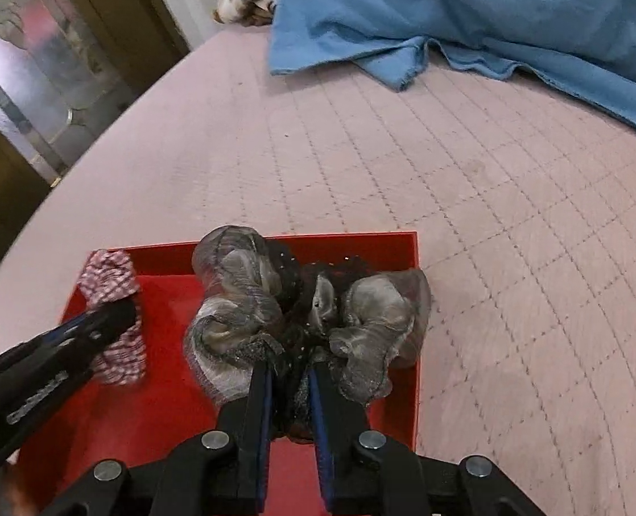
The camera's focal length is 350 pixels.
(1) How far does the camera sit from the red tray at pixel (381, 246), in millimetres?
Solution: 186
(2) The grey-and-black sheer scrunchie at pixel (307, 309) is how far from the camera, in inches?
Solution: 5.0
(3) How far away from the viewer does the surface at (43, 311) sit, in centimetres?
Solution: 26.8
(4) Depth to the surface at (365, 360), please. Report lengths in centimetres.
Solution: 11.2
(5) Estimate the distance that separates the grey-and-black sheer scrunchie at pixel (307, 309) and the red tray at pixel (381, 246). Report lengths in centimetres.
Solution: 7.5
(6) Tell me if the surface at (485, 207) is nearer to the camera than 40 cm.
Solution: yes
